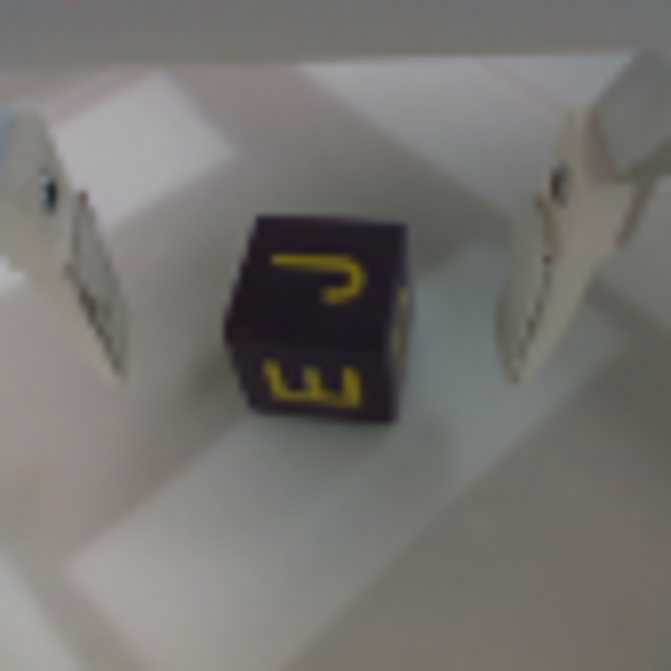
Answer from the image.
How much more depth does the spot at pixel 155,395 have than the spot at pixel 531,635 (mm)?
Around 35 millimeters
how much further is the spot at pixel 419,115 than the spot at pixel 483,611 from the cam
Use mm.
Around 88 millimeters
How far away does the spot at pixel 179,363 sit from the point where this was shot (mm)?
Around 206 millimeters
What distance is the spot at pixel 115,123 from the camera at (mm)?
Around 258 millimeters
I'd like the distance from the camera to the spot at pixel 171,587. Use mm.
Around 174 millimeters
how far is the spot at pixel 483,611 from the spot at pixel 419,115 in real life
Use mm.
Around 151 millimeters
